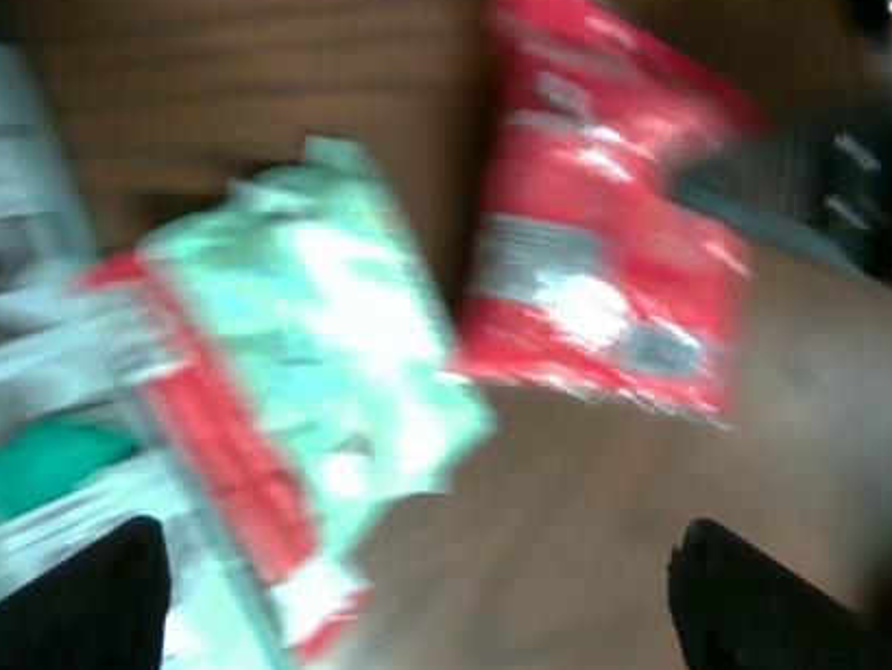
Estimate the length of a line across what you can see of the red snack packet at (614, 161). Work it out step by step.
Actual size ≈ 16.5 cm
Edges: (591, 394), (628, 25)
Size in pixels = √((628 − 591)² + (394 − 25)²) = 371 px
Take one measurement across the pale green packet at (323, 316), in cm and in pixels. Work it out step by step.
Actual size ≈ 13.9 cm
Edges: (242, 183), (431, 490)
Size in pixels = √((431 − 242)² + (490 − 183)²) = 361 px
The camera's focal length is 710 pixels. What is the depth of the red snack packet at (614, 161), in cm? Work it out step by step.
Distance from the camera = focal length × actual size / size in pixels = 710 × 16.5 / 371 = 31.6 cm
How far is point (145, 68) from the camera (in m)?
0.237
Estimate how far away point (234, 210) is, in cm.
23.5
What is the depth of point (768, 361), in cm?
39.9
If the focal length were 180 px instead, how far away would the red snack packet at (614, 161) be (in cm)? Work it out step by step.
Distance from the camera = focal length × actual size / size in pixels = 180 × 16.5 / 371 = 8.0 cm
